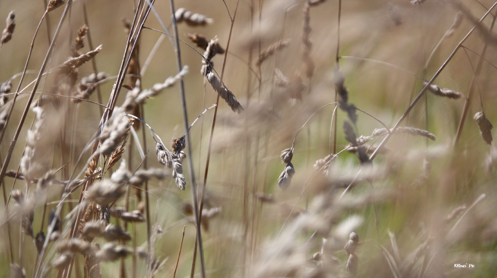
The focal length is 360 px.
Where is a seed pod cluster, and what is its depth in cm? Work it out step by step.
Pixel: (352, 253)
Endpoints: (351, 273), (353, 232)
Apparent size = √((353 - 351)² + (273 - 232)²) = 41 px
Actual size ≈ 1.8 cm
Distance = focal length × actual size / apparent size = 360 × 1.8 / 41 = 15.8 cm
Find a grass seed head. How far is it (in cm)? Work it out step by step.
Pixel: (191, 18)
Endpoints: (174, 14), (212, 22)
Apparent size = √((212 - 174)² + (22 - 14)²) = 39 px
Actual size ≈ 2.1 cm
Distance = focal length × actual size / apparent size = 360 × 2.1 / 39 = 19.4 cm
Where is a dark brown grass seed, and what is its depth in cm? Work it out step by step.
Pixel: (484, 127)
Endpoints: (478, 112), (491, 144)
Apparent size = √((491 - 478)² + (144 - 112)²) = 35 px
Actual size ≈ 1.6 cm
Distance = focal length × actual size / apparent size = 360 × 1.6 / 35 = 16.5 cm
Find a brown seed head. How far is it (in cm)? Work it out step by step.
Pixel: (224, 93)
Endpoints: (208, 73), (241, 112)
Apparent size = √((241 - 208)² + (112 - 73)²) = 51 px
Actual size ≈ 2.0 cm
Distance = focal length × actual size / apparent size = 360 × 2.0 / 51 = 14.1 cm
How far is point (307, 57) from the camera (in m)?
0.21
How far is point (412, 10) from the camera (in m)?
0.17
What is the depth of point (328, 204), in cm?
12.2
